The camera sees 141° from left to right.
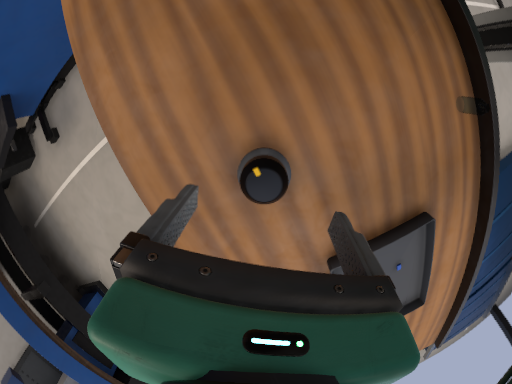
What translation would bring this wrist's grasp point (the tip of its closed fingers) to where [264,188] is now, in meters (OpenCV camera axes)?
(0.001, -0.018, 0.062)

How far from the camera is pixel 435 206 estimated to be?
0.883 feet

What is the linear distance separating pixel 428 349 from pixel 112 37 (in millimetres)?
4914

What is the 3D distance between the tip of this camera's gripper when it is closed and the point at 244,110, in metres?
0.13

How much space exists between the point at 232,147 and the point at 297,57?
138mm

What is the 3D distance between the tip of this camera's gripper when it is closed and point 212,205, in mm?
140

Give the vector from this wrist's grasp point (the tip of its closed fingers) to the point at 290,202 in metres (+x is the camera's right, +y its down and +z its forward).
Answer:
(0.039, 0.000, 0.114)

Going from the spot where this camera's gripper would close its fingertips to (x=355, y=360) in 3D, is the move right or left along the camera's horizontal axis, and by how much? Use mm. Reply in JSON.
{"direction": "right", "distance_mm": 21}

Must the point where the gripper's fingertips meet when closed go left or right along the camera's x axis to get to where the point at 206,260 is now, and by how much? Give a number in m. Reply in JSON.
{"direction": "left", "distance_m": 0.027}

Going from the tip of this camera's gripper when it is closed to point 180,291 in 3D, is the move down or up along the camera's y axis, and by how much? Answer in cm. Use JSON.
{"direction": "down", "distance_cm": 1.8}

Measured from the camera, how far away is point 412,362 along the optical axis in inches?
1.48

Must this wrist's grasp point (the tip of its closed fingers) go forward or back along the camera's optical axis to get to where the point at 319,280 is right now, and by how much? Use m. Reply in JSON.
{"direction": "back", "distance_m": 0.092}

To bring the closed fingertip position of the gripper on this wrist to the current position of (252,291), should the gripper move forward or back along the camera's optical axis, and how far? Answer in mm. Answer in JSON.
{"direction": "back", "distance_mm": 100}

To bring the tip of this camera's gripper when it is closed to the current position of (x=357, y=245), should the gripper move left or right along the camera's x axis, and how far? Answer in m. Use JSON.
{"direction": "right", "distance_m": 0.057}

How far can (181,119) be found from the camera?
0.793 ft

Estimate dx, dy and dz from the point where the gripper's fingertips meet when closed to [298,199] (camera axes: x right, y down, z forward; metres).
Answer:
(0.049, -0.004, 0.112)

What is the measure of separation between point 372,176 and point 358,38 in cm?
18.8

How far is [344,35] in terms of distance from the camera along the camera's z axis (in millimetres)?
189

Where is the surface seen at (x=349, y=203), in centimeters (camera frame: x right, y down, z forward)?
(13.3, 1.6, 27.5)

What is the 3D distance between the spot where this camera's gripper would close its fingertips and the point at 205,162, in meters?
0.13
